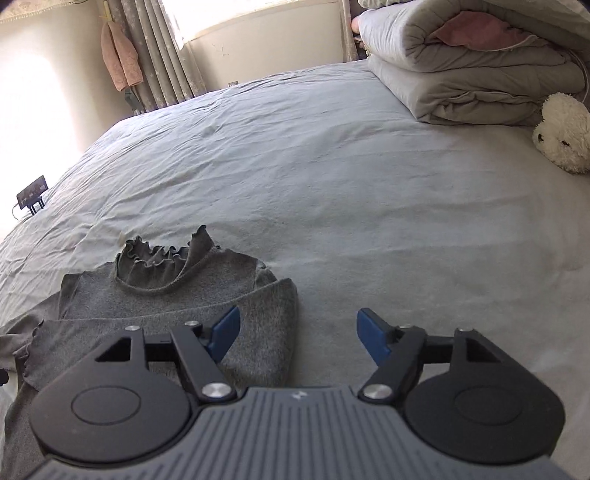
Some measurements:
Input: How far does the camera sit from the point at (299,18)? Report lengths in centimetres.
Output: around 157.9 centimetres
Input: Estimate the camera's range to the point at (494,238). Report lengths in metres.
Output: around 0.201 metres
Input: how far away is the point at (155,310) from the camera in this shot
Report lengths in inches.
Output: around 9.1 inches
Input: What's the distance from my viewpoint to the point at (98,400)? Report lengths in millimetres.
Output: around 44 millimetres
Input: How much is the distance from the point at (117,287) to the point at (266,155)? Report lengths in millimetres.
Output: around 291 millimetres
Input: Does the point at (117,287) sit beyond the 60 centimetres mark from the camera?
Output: no
